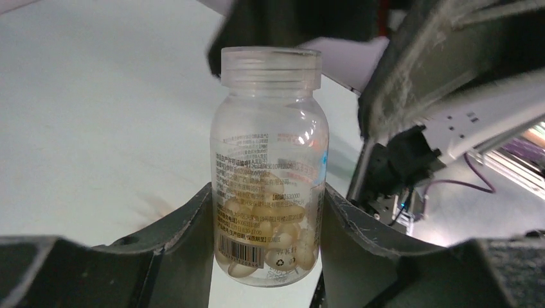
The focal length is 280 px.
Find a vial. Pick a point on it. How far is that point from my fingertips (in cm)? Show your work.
Where the fingertips would meet: at (271, 189), depth ≈ 14.9 cm
Vial: at (269, 134), depth ≈ 9.8 cm
Forward = object depth − fingertip depth = 9.8 − 14.9 = -5.1 cm
Right of the fingertips ≈ 0.0 cm
Down from the fingertips ≈ -2.6 cm
Distance = √(forward² + right² + down²) = √((-5.1)² + 0.0² + (-2.6)²) = 5.7 cm
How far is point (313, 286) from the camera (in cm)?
40.9
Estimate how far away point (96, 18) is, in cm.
55.8
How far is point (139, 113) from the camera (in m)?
0.47
